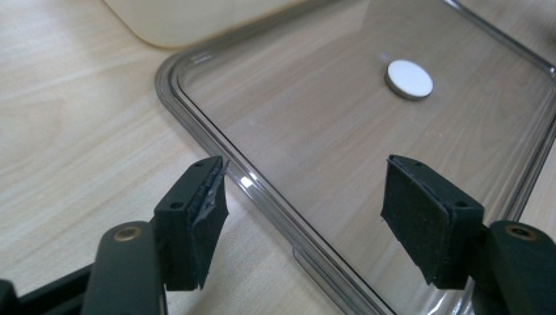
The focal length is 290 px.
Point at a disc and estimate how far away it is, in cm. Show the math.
Location: (409, 79)
Opposite edges: (387, 66), (429, 94)
Span in pixels = √((429 − 387)² + (94 − 66)²) = 50 px
Real span ≈ 3.7 cm
Distance = focal length × real span / span in pixels = 290 × 3.7 / 50 = 21.5 cm
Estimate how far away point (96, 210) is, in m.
0.13
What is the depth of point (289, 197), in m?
0.15
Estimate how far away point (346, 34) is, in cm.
22.8
